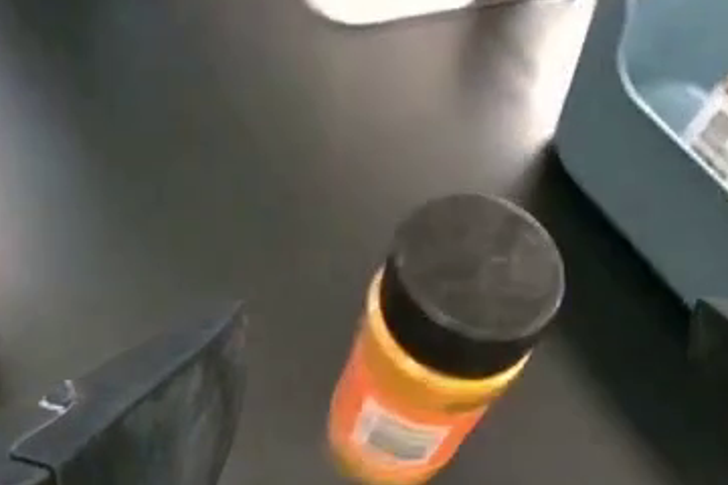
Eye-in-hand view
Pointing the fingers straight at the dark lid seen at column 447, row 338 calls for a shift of five millimetres left and twenty-three millimetres down.
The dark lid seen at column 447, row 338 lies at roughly one hundred fifty-one millimetres from the camera.
